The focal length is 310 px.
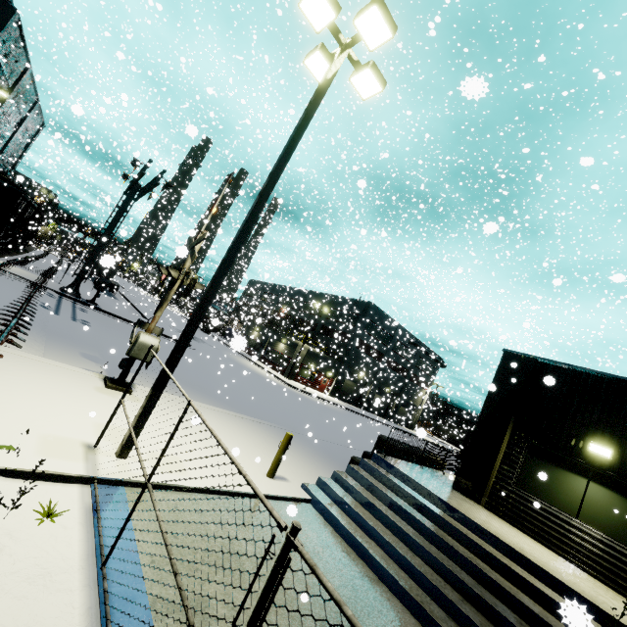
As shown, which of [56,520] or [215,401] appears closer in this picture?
[56,520]

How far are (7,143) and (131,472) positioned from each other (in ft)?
142

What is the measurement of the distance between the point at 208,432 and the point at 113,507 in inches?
171

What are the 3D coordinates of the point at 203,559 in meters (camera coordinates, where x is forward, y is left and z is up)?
(4.47, 1.57, -3.51)

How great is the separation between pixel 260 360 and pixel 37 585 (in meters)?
42.9

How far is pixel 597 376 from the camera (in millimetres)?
9219

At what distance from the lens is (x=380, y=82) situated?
7.46 m

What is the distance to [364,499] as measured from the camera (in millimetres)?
8016

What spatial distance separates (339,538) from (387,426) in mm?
40060

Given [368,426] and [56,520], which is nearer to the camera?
[56,520]

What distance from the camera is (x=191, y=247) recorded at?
9391 mm

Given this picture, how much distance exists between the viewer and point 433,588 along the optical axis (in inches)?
231

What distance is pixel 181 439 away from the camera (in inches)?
302

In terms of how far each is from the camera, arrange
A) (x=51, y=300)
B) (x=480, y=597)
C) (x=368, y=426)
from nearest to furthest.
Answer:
(x=480, y=597) → (x=51, y=300) → (x=368, y=426)

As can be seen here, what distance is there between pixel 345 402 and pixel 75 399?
43.0 m

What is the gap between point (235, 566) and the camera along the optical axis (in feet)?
15.2

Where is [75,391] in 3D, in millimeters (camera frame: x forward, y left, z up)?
(7461, 5654, -1854)

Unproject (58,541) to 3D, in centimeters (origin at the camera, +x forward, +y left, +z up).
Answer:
(371, 302, -270)

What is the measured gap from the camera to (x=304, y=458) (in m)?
10.8

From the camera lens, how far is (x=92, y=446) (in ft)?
18.4

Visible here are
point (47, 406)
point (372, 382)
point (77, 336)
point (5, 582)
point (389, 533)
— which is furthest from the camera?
point (372, 382)

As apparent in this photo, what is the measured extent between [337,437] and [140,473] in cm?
1494

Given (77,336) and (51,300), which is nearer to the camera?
(77,336)
